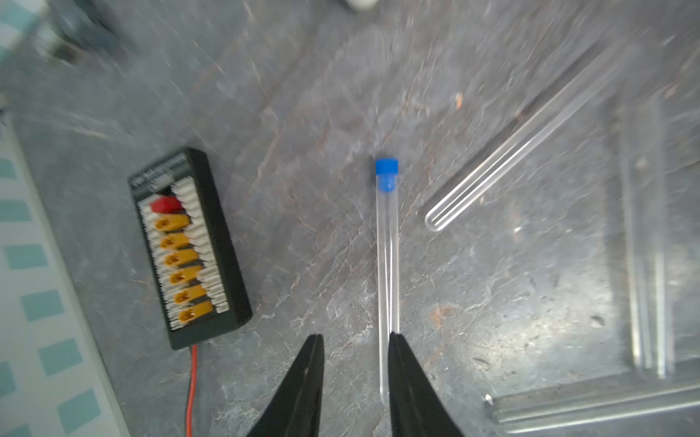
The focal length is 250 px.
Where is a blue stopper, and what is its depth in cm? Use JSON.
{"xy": [387, 164], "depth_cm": 16.7}
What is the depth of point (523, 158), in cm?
15.9
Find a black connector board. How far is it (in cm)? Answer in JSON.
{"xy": [202, 295], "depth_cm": 19.1}
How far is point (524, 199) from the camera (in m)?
0.159
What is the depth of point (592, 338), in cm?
14.9
